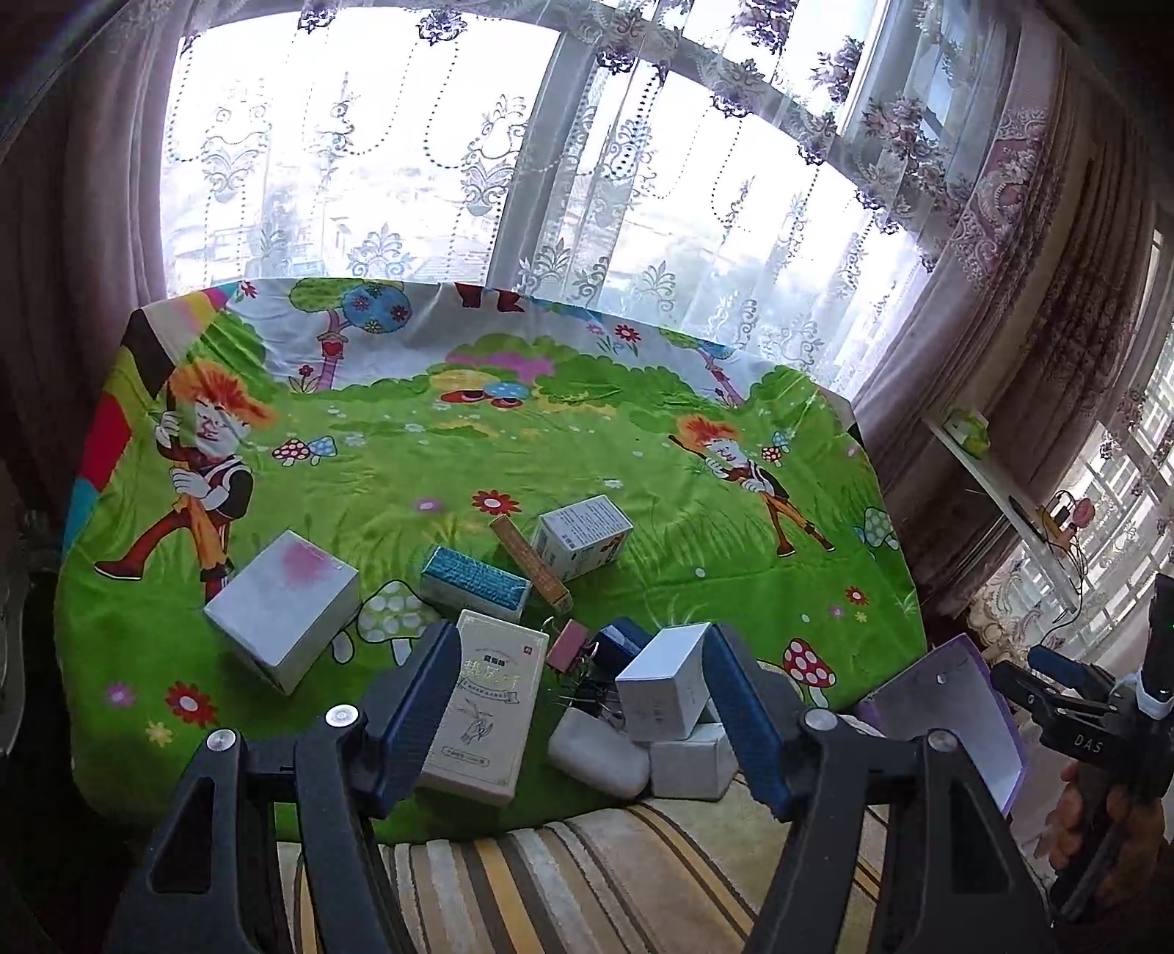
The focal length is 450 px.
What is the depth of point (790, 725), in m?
0.073
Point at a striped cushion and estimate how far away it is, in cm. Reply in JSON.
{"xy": [654, 875], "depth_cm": 15.1}
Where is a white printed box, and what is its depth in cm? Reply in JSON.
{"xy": [577, 538], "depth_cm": 32.6}
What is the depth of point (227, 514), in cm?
28.3
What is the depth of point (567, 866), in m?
0.158
